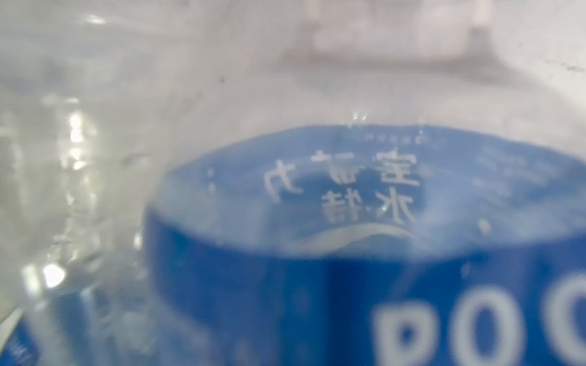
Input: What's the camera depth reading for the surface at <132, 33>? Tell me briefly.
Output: 10.4 cm or so.
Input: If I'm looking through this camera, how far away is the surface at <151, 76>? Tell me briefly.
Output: 10.8 cm.
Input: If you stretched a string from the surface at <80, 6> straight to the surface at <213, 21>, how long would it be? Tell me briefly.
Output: About 4.0 cm, straight-line.
